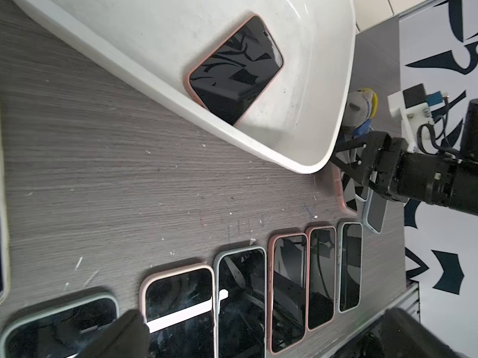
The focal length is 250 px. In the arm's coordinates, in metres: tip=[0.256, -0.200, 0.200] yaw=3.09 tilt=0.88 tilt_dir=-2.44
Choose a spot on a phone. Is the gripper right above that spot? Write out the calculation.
Phone: pixel (226, 81)
Spot straight below the gripper: (127, 254)
Error right in the image ≈ 0.095 m
Error up in the image ≈ 0.179 m
Image right, in the arm's axes = (cos(yaw), sin(yaw)) = (cos(3.09), sin(3.09)) = (-0.999, 0.052)
Image up, in the arm's axes = (-sin(yaw), cos(yaw)) = (-0.052, -0.999)
Move = error right × image right + error up × image up = 0.095 × (-0.999, 0.052) + 0.179 × (-0.052, -0.999) = (-0.104, -0.174) m
Goal = tip + move = (0.256, -0.200) + (-0.104, -0.174) = (0.152, -0.374) m
Length of the move = √((-0.104)² + (-0.174)²) = 0.203 m
Lined up (within 0.02 m)? 0.203 ≥ 0.02, so no
